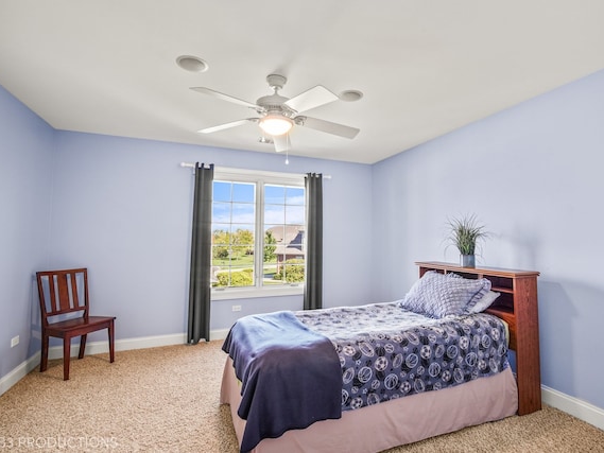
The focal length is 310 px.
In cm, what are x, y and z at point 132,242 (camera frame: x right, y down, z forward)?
(-208, 20, 398)

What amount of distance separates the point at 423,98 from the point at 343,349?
7.26ft

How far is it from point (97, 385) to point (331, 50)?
347cm

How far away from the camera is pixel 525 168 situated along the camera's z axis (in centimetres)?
272

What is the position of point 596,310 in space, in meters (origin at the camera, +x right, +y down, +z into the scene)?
(2.17, 0.62, 2.22)

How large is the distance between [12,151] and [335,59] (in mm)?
2966

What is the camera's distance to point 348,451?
1892 millimetres

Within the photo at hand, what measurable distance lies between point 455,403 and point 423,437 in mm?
338

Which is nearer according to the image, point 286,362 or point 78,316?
point 286,362

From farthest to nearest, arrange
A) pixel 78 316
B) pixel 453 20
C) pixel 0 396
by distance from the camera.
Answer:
pixel 78 316
pixel 0 396
pixel 453 20

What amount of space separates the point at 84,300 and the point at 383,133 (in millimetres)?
3956

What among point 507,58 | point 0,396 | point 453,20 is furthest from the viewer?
point 0,396

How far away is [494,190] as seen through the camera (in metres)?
3.02

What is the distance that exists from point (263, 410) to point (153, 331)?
2.85m

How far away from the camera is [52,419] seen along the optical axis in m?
2.43

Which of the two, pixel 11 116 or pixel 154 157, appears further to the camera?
pixel 154 157

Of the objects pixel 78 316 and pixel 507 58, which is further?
pixel 78 316

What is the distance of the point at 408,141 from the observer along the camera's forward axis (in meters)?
3.94

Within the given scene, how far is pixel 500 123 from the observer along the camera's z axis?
9.73 feet

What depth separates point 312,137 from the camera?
3847 mm

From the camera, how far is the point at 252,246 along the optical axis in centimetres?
453

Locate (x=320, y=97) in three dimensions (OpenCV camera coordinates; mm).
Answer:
(122, -848, 2053)

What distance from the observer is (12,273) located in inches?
118
